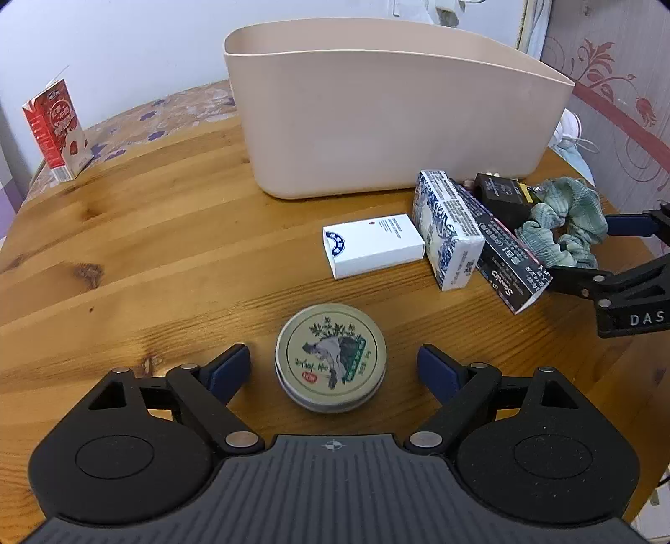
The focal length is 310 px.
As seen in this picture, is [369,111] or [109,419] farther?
[369,111]

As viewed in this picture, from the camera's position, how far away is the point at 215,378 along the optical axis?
4.17 inches

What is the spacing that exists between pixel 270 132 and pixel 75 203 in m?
0.26

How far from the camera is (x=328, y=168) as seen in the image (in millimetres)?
208

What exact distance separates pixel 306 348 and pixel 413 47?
365 millimetres

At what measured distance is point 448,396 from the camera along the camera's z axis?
107 millimetres

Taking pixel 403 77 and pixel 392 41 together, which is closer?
pixel 403 77

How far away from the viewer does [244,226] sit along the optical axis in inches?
8.74

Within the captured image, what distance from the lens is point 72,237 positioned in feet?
0.72

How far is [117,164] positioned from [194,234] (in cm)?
20.3

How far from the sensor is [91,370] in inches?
5.82

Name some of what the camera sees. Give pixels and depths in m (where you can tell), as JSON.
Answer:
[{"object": "small white box", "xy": [373, 245], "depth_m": 0.190}, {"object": "round tin", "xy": [331, 357], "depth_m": 0.141}, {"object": "wooden worktop", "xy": [126, 260], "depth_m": 0.203}, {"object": "red milk carton", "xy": [57, 130]}]

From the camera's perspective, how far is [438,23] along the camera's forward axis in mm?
472

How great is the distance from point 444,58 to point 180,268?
217 mm

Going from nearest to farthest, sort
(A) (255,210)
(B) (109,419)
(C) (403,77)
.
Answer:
(B) (109,419), (C) (403,77), (A) (255,210)

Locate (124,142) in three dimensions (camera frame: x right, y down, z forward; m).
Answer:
(-0.287, -0.180, 0.330)

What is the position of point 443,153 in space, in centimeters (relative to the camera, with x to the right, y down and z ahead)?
(8.2, -9.0, 21.1)

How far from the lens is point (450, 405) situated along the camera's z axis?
74 mm
